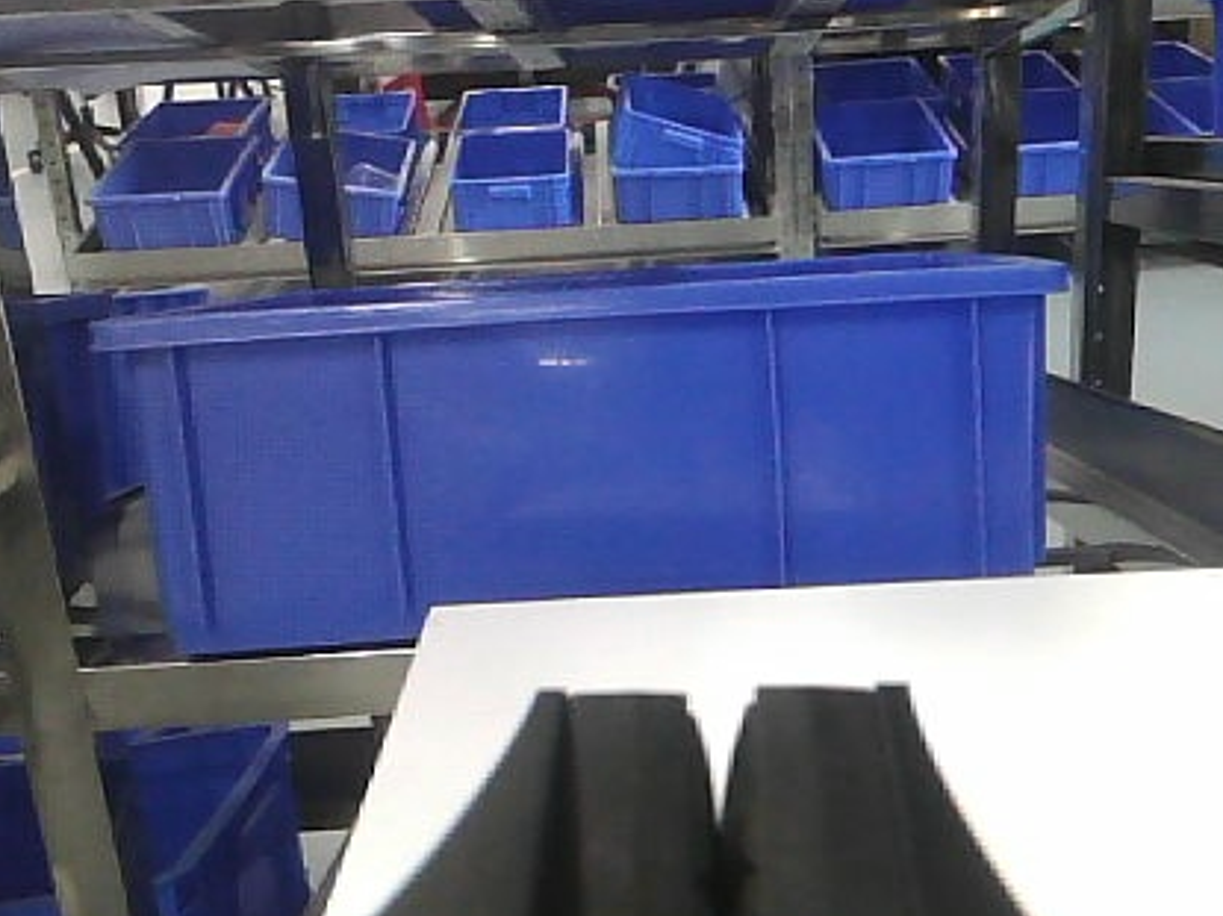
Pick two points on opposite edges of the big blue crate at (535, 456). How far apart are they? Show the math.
Physical size: about 44.8 cm
Opposite edges: (146, 484), (1046, 420)
Apparent size = sqrt((1046 - 146)^2 + (484 - 420)^2) = 902 px
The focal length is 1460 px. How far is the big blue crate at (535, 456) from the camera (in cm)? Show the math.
Depth = focal length * physical size / apparent size = 1460 * 44.8 / 902 = 72.5 cm
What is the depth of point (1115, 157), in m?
1.322
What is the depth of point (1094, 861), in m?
0.470
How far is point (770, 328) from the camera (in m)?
0.708
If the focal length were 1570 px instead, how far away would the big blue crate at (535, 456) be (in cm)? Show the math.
Depth = focal length * physical size / apparent size = 1570 * 44.8 / 902 = 78.0 cm
